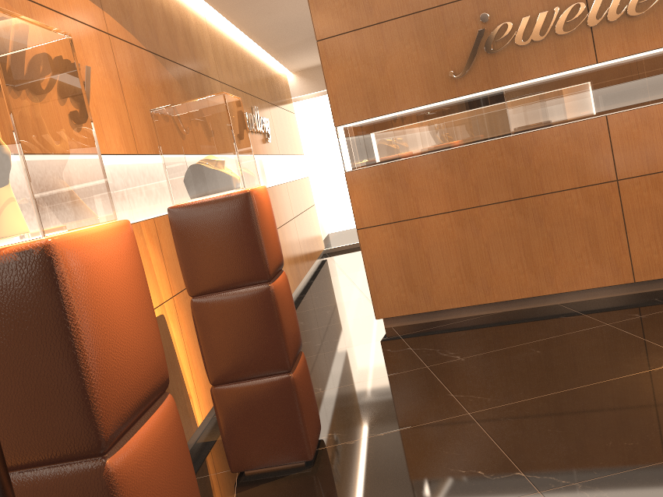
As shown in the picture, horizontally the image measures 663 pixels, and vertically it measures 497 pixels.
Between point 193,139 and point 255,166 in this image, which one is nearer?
point 193,139

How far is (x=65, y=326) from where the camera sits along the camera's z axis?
56.4 inches

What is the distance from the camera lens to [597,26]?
5363 mm

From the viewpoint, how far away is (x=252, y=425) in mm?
3628

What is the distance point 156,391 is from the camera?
178cm

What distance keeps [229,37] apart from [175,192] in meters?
4.83

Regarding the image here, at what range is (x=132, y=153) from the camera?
4.16 m

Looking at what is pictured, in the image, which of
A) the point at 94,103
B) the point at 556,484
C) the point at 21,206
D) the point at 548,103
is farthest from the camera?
the point at 548,103

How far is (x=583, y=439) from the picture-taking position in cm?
333

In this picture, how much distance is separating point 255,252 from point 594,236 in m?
3.28

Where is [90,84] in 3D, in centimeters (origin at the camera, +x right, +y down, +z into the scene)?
(-132, -90, 375)

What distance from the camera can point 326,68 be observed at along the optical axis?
5.96 m

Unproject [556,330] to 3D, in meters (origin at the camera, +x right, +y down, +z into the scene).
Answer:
(1.65, 0.60, 5.12)

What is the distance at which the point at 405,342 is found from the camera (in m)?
5.67

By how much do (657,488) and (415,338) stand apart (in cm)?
299

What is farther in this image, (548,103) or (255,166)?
(548,103)

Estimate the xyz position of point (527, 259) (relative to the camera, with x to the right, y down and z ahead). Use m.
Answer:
(1.62, 0.09, 5.79)

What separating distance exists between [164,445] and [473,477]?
188 centimetres

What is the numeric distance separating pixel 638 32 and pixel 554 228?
160 centimetres

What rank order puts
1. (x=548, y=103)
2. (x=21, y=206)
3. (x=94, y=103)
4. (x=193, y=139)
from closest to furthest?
(x=21, y=206) < (x=193, y=139) < (x=94, y=103) < (x=548, y=103)

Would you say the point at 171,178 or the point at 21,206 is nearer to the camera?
the point at 21,206

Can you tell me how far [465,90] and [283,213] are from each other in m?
3.90

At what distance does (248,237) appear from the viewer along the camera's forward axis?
3.49m
